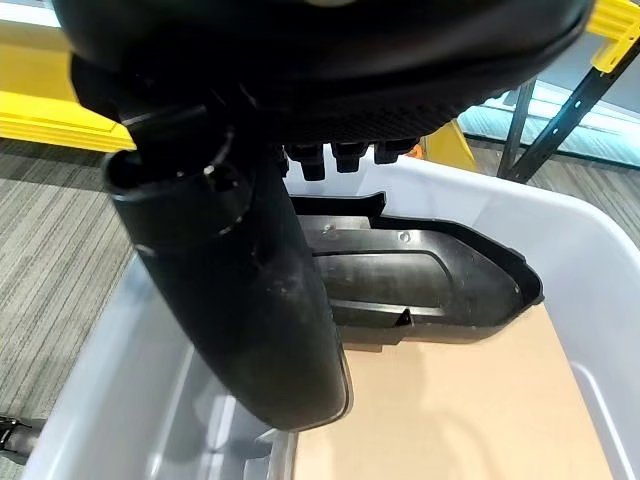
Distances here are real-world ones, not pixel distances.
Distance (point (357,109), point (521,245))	34.0 cm
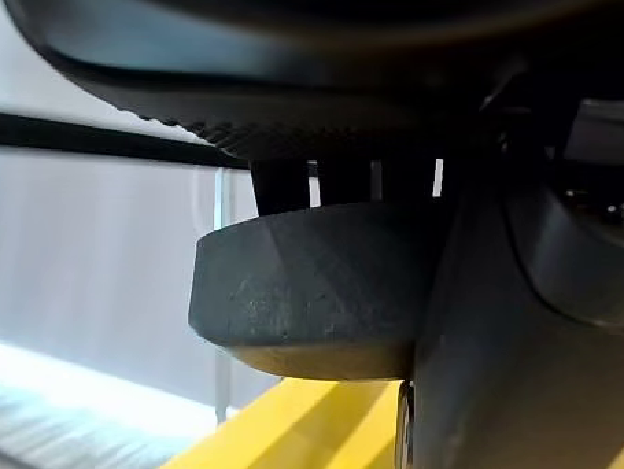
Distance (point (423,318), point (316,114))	3.9 cm
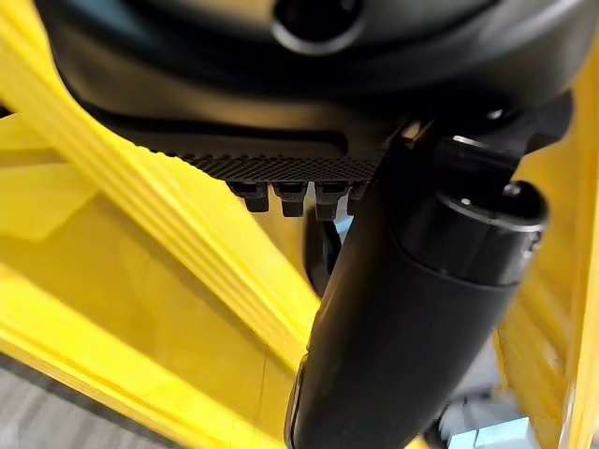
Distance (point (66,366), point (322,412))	56.6 cm
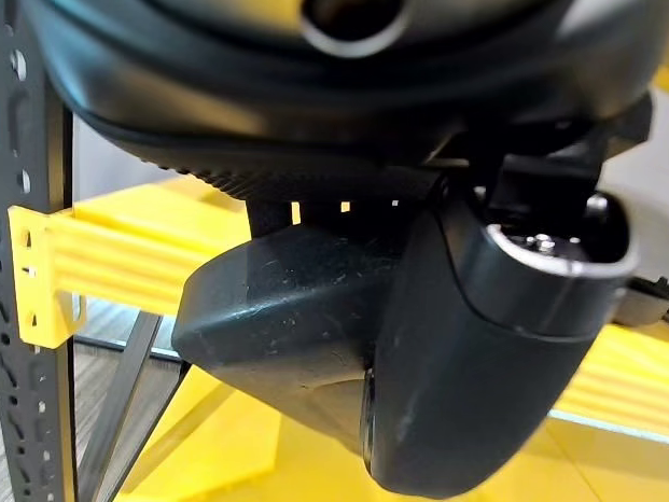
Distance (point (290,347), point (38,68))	24.6 cm
